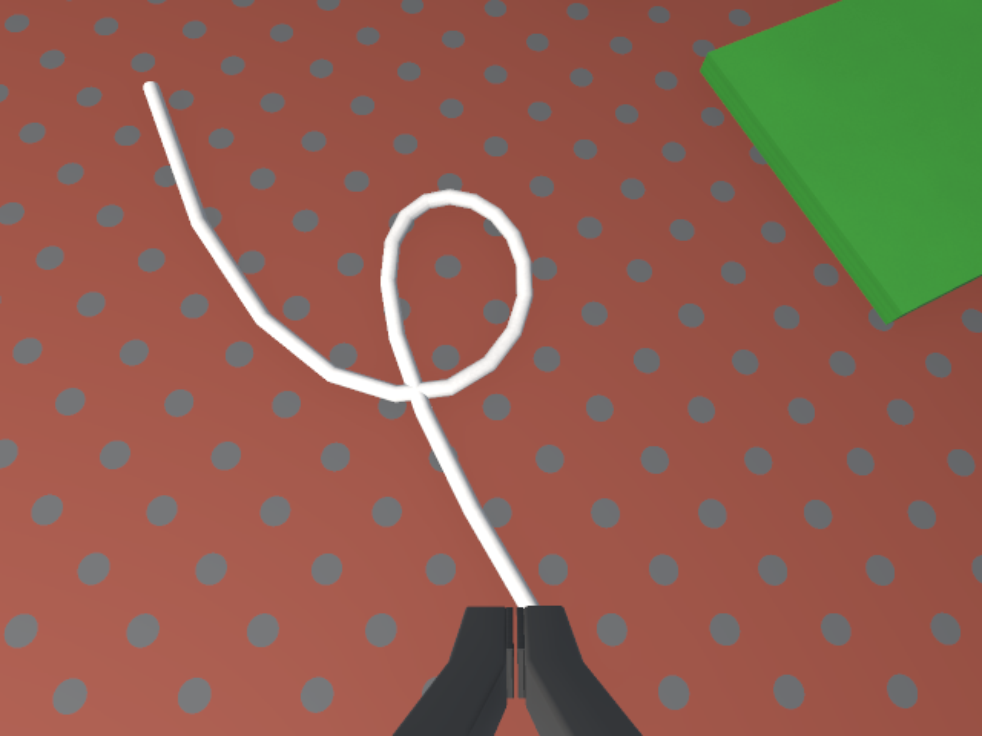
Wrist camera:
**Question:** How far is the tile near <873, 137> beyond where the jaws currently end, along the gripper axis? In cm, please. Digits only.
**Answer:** 8.6

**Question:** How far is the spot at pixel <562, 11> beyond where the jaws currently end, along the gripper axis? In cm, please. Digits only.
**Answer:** 11.3

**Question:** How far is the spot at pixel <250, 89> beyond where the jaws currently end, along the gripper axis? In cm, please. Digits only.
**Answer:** 8.9

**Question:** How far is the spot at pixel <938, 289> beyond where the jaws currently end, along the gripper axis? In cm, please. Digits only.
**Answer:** 6.2

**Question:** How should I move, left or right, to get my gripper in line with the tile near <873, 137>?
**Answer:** right

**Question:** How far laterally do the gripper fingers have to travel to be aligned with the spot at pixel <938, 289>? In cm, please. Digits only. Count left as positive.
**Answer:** -11.4

